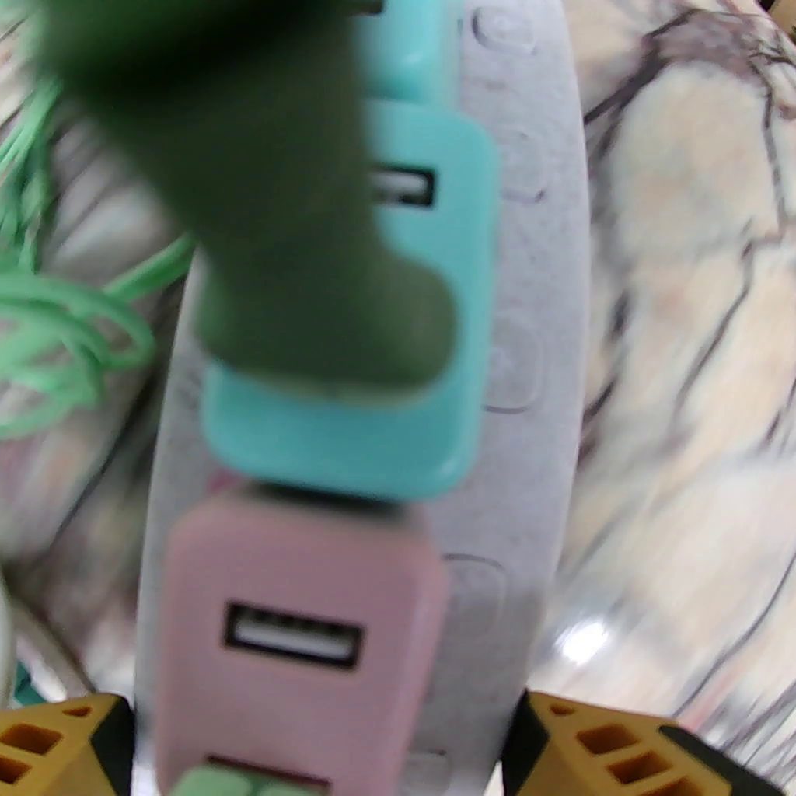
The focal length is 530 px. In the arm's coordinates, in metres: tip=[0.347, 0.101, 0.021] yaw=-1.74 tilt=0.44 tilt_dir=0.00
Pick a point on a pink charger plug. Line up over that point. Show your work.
Pink charger plug: pixel (295, 591)
Spot straight below the gripper: (337, 662)
Offset right in the picture ≈ -0.003 m
Offset up in the picture ≈ 0.028 m
Picture right, in the arm's axes = (cos(yaw), sin(yaw)) = (cos(-1.74), sin(-1.74)) = (-0.168, -0.986)
Picture up, in the arm's axes = (-sin(yaw), cos(yaw)) = (0.986, -0.168)
Move = offset right × picture right + offset up × picture up = -0.003 × (-0.168, -0.986) + 0.028 × (0.986, -0.168) = (0.028, -0.002) m
New position = tip + move = (0.347, 0.101) + (0.028, -0.002) = (0.375, 0.099) m
Length of the move = √(0.028² + (-0.002)²) = 0.028 m
Lined up to begin with (within 0.02 m)? 0.028 ≥ 0.02, so no
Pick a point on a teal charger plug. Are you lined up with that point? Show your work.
Teal charger plug: pixel (420, 436)
Spot straight below the gripper: (337, 662)
Offset right in the picture ≈ 0.011 m
Offset up in the picture ≈ 0.046 m
Picture right, in the arm's axes = (cos(yaw), sin(yaw)) = (cos(-1.74), sin(-1.74)) = (-0.168, -0.986)
Picture up, in the arm's axes = (-sin(yaw), cos(yaw)) = (0.986, -0.168)
Move = offset right × picture right + offset up × picture up = 0.011 × (-0.168, -0.986) + 0.046 × (0.986, -0.168) = (0.044, -0.019) m
New position = tip + move = (0.347, 0.101) + (0.044, -0.019) = (0.391, 0.082) m
Length of the move = √(0.044² + (-0.019)²) = 0.048 m
Lined up (within 0.02 m)? 0.048 ≥ 0.02, so no
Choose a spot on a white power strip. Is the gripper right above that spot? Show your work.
White power strip: pixel (543, 309)
Spot straight below the gripper: (337, 662)
Offset right in the picture ≈ 0.035 m
Offset up in the picture ≈ 0.064 m
Picture right, in the arm's axes = (cos(yaw), sin(yaw)) = (cos(-1.74), sin(-1.74)) = (-0.168, -0.986)
Picture up, in the arm's axes = (-sin(yaw), cos(yaw)) = (0.986, -0.168)
Move = offset right × picture right + offset up × picture up = 0.035 × (-0.168, -0.986) + 0.064 × (0.986, -0.168) = (0.057, -0.045) m
New position = tip + move = (0.347, 0.101) + (0.057, -0.045) = (0.404, 0.056) m
Length of the move = √(0.057² + (-0.045)²) = 0.073 m
Lined up (within 0.02 m)? 0.073 ≥ 0.02, so no
